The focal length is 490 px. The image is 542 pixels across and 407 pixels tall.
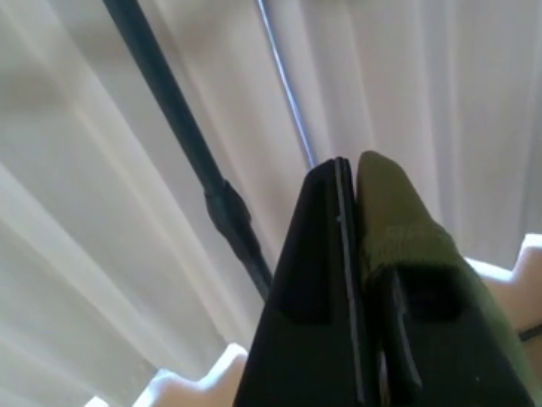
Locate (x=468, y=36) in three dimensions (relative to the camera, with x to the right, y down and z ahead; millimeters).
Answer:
(289, -246, 685)

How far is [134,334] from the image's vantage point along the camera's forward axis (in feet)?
3.496

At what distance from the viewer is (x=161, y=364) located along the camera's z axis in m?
1.177

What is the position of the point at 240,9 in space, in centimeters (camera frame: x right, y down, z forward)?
(-3.5, -22.9, 57.4)

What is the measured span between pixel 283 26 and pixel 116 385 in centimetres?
93.3

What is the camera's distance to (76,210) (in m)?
0.750

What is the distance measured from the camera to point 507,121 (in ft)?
2.597

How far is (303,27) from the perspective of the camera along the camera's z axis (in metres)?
0.584

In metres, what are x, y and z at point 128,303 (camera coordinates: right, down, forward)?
(-0.259, 0.183, 0.922)

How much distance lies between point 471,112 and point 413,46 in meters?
0.213

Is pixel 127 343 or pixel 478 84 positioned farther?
pixel 127 343

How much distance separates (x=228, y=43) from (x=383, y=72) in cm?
22.9

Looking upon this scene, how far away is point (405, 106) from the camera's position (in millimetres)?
729

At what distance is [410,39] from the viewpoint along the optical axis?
637mm

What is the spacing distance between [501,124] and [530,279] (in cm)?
52.3

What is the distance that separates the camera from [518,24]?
65.8 cm

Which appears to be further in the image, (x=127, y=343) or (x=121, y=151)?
(x=127, y=343)

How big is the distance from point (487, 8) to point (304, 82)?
28.0cm

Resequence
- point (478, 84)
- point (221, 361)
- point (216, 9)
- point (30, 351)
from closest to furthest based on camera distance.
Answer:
point (216, 9)
point (478, 84)
point (30, 351)
point (221, 361)

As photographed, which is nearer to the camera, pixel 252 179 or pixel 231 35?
pixel 231 35

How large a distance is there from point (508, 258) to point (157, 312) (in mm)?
794

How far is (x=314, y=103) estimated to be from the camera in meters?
0.677

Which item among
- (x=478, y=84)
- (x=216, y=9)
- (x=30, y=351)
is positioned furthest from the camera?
(x=30, y=351)
